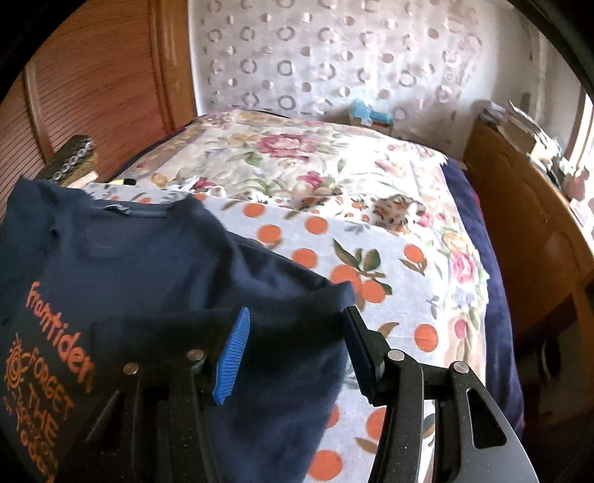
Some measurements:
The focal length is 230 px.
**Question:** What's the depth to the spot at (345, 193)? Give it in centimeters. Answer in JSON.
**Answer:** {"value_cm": 57}

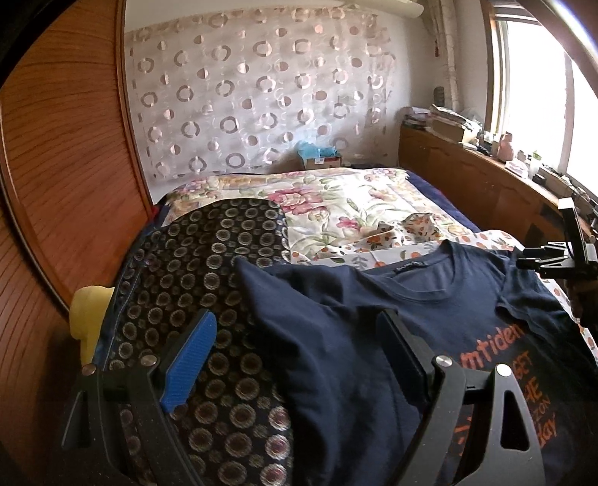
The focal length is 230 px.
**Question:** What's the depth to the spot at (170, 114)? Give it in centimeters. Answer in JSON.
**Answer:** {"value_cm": 142}

